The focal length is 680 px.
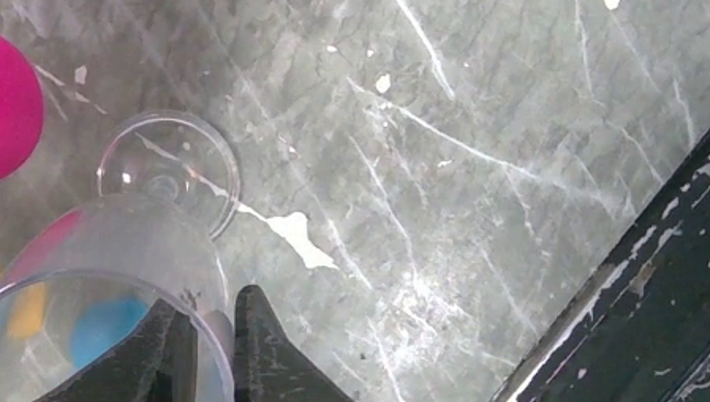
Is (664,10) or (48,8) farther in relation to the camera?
(664,10)

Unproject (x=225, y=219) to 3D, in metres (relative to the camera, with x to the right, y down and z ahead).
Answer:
(-0.063, 0.009, 0.326)

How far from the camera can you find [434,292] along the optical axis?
340 mm

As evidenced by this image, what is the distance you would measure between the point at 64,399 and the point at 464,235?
10.73 inches

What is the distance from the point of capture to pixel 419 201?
33.2 cm

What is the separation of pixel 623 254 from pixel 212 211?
0.196m

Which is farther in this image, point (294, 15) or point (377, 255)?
point (377, 255)

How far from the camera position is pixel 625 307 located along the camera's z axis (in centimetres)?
34.8

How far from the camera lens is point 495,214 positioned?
0.336 m

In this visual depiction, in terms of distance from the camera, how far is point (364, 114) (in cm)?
32.3

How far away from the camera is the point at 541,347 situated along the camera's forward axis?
0.350 meters

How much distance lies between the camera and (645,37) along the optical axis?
0.328m

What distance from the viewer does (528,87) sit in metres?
0.327

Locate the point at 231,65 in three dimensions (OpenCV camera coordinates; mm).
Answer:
(-58, -63, 314)

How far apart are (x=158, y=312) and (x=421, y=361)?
0.811 ft

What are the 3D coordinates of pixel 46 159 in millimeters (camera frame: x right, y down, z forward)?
(-150, -21, 314)

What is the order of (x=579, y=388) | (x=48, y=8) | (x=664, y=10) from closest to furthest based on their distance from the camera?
(x=48, y=8), (x=664, y=10), (x=579, y=388)

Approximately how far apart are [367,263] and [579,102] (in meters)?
0.122

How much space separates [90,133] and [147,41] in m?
0.052

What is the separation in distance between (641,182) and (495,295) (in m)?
0.084

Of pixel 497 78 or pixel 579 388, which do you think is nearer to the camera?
pixel 497 78

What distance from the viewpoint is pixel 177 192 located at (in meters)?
0.322

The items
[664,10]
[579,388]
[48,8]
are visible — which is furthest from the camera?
[579,388]
